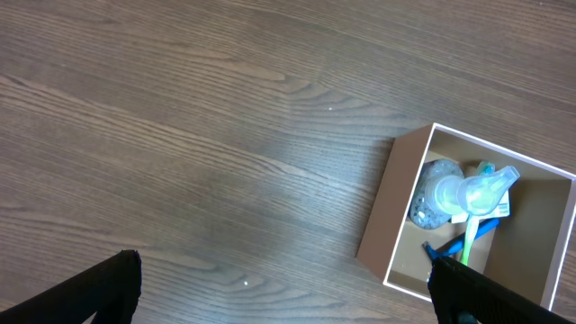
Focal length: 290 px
Q: distance gripper fingertips→the box @ (517, 255)? Report lengths in inches. Leave out the unit.
A: 16.4
